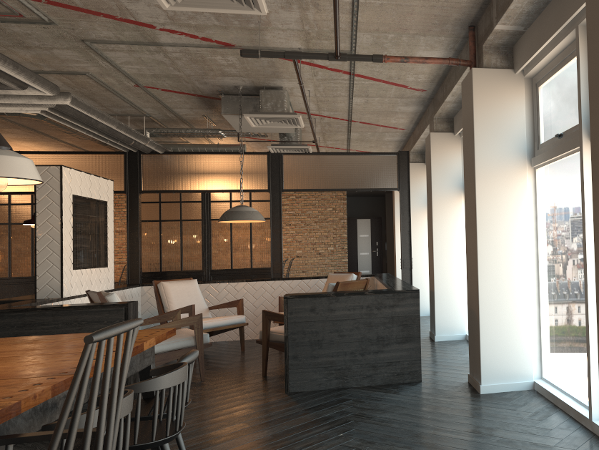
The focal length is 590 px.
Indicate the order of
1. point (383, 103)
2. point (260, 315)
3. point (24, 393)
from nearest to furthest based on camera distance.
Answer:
point (24, 393)
point (383, 103)
point (260, 315)

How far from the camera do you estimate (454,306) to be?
739 centimetres

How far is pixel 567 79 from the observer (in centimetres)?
400

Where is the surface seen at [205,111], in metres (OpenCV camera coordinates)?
(-1.18, -1.51, 8.64)

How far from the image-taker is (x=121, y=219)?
14649 mm

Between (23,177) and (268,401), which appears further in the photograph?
(268,401)

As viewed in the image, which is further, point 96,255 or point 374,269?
point 374,269

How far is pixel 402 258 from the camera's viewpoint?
30.9 ft

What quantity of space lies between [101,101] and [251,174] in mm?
2233

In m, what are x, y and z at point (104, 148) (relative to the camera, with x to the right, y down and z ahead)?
(-3.23, -1.34, 11.87)

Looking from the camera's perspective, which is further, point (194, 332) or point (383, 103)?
point (383, 103)

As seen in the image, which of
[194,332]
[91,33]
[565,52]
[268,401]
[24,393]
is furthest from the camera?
[194,332]

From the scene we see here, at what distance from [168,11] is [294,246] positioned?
9.51m

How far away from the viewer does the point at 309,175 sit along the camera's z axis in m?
9.61

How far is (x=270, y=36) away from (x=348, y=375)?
3.05 meters

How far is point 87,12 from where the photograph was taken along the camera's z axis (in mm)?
5298

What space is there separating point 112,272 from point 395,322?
3964mm

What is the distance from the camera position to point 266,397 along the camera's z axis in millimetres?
5233

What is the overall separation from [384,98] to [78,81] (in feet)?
10.9

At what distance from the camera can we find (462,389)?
481 cm

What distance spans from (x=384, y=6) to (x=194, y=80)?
2996mm

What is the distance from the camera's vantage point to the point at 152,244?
35.4 ft

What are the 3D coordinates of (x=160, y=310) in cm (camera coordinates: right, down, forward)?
(-155, 101, 786)
